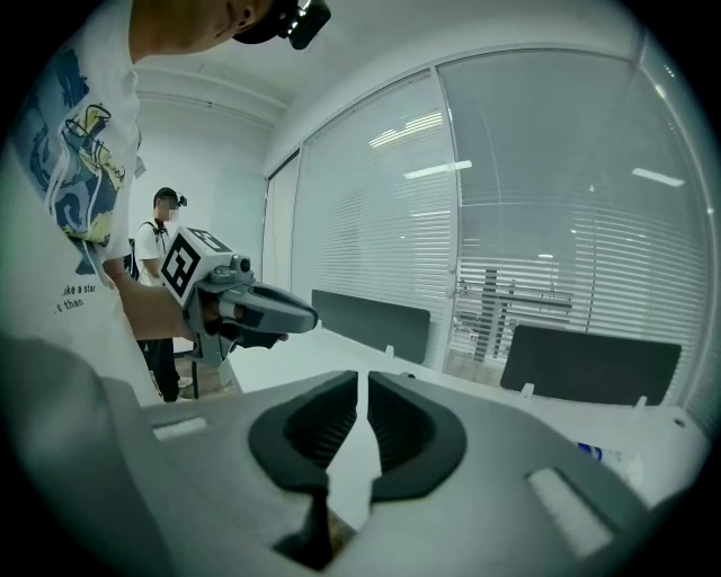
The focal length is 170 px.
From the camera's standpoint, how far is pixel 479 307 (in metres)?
0.55

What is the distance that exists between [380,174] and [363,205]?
18.9 cm

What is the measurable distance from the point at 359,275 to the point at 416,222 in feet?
1.27

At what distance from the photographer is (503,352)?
19.07 inches

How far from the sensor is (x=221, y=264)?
6.14 inches

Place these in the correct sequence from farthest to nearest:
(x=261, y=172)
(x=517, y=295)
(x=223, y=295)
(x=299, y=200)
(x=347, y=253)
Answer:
(x=261, y=172)
(x=299, y=200)
(x=347, y=253)
(x=517, y=295)
(x=223, y=295)

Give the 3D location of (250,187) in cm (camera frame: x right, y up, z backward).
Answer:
(-149.5, 132.5, -186.4)

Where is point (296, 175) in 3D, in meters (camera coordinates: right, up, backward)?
(-0.570, 0.973, -1.287)

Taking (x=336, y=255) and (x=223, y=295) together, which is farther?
(x=336, y=255)

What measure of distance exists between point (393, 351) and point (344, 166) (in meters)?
1.12

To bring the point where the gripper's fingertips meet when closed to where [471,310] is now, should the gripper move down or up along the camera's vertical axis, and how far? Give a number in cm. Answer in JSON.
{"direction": "down", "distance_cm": 3.7}

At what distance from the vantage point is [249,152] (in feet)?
5.71

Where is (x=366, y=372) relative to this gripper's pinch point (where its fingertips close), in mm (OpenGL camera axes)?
(26, -289, -526)

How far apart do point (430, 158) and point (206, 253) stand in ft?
2.81

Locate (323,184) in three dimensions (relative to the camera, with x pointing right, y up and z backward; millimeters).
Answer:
(-270, 722, -1088)

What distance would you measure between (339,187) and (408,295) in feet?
2.60

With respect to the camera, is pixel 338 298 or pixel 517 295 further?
pixel 338 298

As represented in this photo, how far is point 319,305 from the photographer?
1.08 metres

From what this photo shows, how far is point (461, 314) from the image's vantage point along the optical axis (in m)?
0.59

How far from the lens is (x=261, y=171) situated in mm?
1923

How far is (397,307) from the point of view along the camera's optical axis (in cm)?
73.1

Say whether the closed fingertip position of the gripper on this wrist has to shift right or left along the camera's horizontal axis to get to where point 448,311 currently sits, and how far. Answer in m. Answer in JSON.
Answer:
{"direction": "right", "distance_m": 0.341}

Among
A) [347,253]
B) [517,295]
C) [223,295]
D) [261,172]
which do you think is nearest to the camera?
[223,295]

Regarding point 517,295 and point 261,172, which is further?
point 261,172

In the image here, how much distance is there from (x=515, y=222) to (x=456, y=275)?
290 millimetres

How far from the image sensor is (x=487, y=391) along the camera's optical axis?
0.47 metres

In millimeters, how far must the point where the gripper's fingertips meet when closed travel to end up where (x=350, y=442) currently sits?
395
